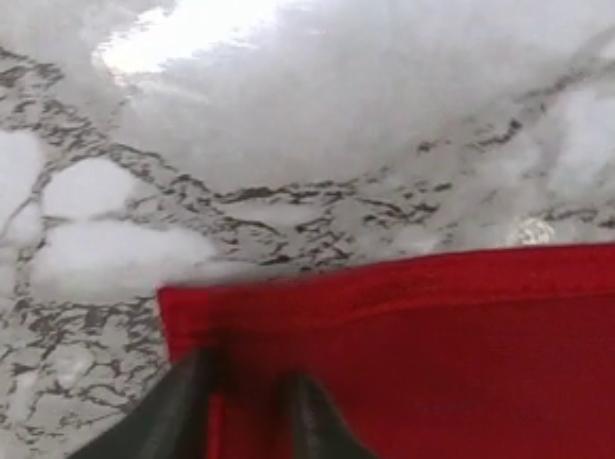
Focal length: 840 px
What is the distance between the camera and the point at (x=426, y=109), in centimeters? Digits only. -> 13.0
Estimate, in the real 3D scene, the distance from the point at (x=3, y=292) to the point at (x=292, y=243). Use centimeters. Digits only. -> 5.5
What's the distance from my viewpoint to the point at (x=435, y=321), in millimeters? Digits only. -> 140
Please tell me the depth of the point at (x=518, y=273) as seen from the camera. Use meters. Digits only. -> 0.136
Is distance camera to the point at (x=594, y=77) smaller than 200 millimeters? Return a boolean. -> True
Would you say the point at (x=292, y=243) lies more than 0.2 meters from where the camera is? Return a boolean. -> False
